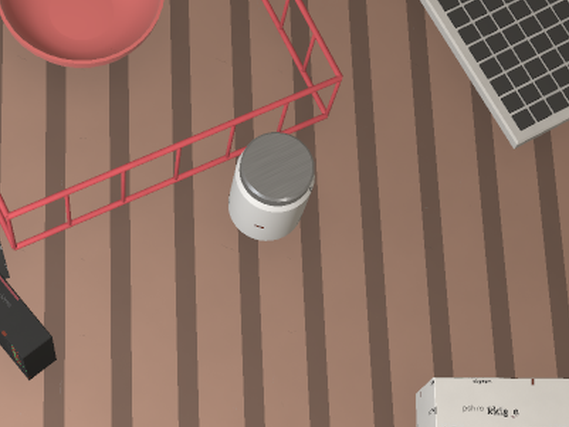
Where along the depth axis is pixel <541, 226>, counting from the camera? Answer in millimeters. 1233 millimetres.
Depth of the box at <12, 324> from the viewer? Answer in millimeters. 1065 millimetres.
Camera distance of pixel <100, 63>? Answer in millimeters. 1184 millimetres.
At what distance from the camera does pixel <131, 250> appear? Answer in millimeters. 1181 millimetres.
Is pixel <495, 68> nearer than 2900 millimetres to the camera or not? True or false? True.
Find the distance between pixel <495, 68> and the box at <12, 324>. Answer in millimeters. 498 millimetres.
